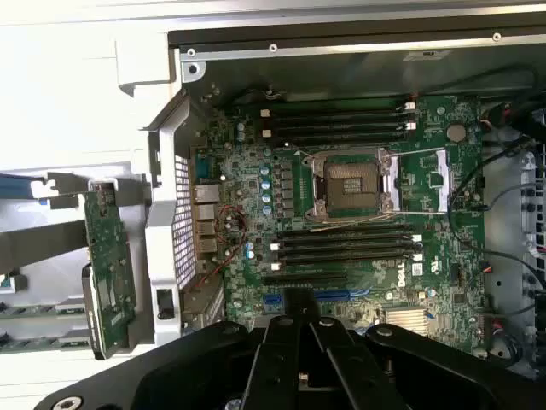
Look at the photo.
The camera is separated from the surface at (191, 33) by 201 mm.
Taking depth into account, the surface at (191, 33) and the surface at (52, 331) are 361 mm apart.
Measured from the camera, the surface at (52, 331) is 375 mm away.
